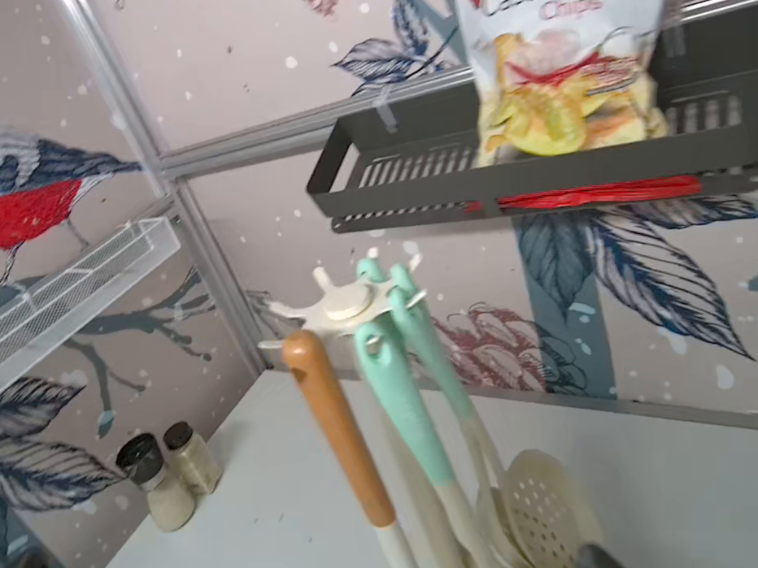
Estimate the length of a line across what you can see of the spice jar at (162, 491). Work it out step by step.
Real size ~ 14.1 cm
Edges: (129, 440), (183, 523)
Apparent size = sqrt((183 - 129)**2 + (523 - 440)**2) = 99 px
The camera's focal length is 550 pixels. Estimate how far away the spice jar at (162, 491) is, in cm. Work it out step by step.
Distance from the camera = focal length * real size / apparent size = 550 * 14.1 / 99 = 78.3 cm
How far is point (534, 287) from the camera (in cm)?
71.6
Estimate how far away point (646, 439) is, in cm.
62.3
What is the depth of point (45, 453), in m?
0.808
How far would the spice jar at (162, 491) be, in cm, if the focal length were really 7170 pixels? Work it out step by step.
Distance from the camera = focal length * real size / apparent size = 7170 * 14.1 / 99 = 1021.2 cm
